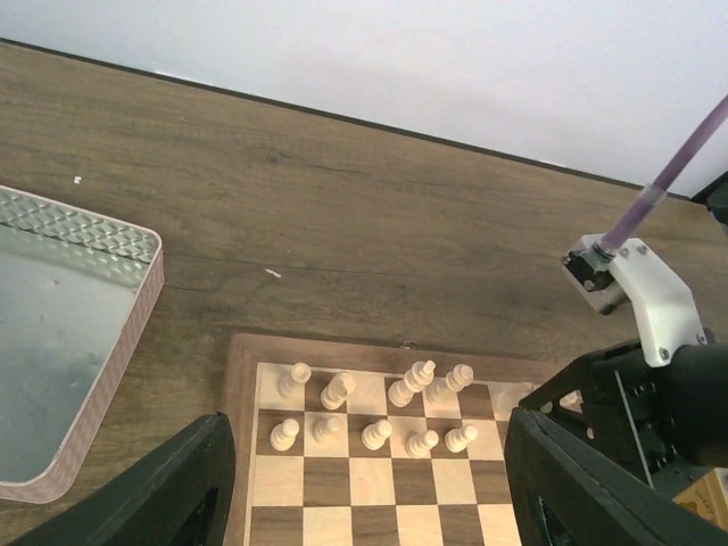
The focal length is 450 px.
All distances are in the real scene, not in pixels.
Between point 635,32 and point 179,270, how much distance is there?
0.582m

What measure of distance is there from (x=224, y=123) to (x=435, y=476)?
0.399 metres

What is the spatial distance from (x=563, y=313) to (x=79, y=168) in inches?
19.48

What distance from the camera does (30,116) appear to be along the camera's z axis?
39.6 cm

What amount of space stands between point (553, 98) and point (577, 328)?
0.319 meters

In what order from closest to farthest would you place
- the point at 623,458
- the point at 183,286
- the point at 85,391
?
1. the point at 623,458
2. the point at 85,391
3. the point at 183,286

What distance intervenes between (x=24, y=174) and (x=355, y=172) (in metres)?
0.304

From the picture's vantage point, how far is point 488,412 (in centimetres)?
35.4

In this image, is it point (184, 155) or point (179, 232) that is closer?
point (179, 232)

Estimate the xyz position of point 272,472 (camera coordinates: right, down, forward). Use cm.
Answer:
(-6.0, 12.2, 27.6)

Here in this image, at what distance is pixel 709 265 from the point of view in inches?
25.51

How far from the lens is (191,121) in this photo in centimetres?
46.1

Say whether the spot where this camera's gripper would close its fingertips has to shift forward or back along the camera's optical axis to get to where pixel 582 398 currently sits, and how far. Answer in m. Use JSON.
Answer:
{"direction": "forward", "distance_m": 0.130}

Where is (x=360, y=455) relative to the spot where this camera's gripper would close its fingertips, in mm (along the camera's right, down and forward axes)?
(-6, 86, 205)

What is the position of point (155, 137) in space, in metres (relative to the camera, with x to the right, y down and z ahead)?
(-0.208, -0.136, 0.432)

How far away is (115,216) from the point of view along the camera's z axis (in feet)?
1.209

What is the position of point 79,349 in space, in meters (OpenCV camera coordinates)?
(-0.196, 0.049, 0.299)

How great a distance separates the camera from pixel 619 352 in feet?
0.775

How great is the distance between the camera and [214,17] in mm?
468

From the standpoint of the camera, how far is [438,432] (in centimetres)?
33.0

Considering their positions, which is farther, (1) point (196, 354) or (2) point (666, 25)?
(2) point (666, 25)

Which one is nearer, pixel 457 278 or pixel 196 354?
pixel 196 354

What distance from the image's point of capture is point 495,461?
33.1 cm

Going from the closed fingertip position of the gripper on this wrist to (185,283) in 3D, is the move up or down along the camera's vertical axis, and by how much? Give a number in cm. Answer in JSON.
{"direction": "up", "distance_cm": 2.9}

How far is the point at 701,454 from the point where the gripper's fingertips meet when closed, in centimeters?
18.3

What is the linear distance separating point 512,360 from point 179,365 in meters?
0.273

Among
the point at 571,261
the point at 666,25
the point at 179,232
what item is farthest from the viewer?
the point at 666,25
